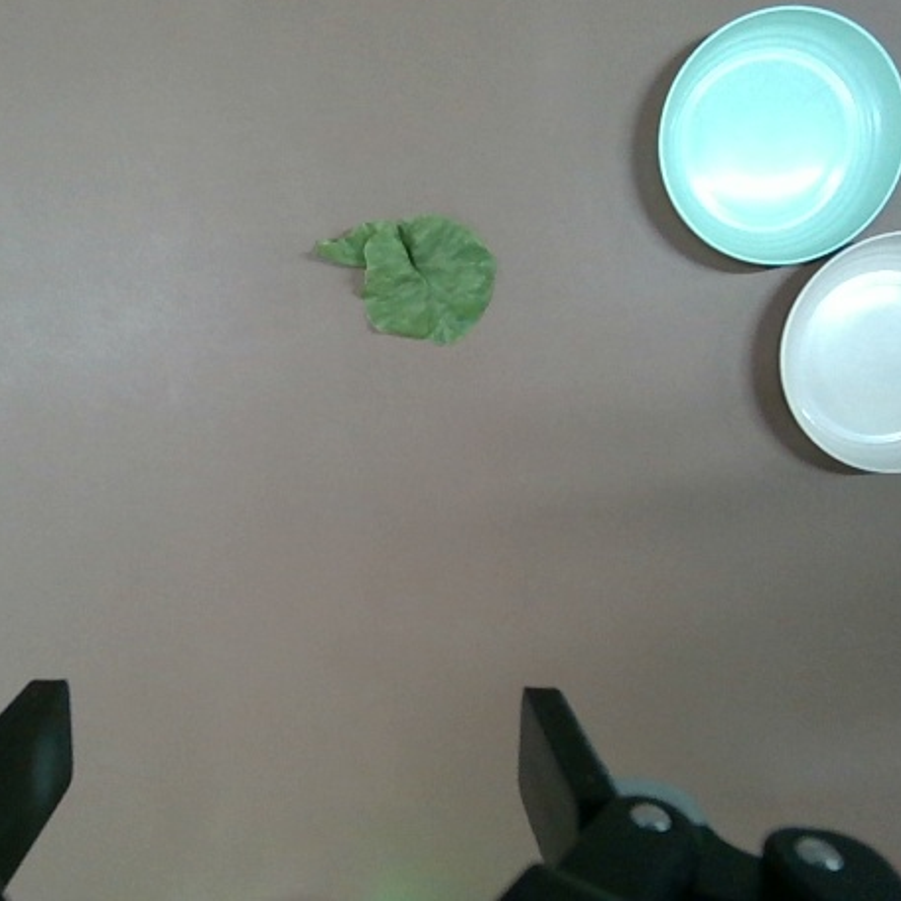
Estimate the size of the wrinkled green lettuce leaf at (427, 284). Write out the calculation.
True size ≈ 11.7 cm
Opposite edges: (378, 221), (464, 331)
Size in the image = √((464 − 378)² + (331 − 221)²) = 140 px
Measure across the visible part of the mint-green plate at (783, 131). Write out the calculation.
True size ≈ 19.8 cm
Opposite edges: (783, 6), (783, 263)
Size in the image = 263 − 6 = 257 px
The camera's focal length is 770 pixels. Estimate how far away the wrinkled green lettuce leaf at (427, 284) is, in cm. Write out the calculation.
Depth = focal length × true size ÷ size in the image = 770 × 11.7 ÷ 140 = 64.3 cm
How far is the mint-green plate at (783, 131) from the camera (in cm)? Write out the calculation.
Depth = focal length × true size ÷ size in the image = 770 × 19.8 ÷ 257 = 59.3 cm
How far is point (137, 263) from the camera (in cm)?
64.4
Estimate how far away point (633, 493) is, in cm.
66.3
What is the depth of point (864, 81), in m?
0.606
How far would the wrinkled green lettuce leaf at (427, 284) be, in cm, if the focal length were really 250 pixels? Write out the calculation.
Depth = focal length × true size ÷ size in the image = 250 × 11.7 ÷ 140 = 20.9 cm
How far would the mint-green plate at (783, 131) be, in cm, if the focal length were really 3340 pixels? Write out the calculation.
Depth = focal length × true size ÷ size in the image = 3340 × 19.8 ÷ 257 = 257.3 cm
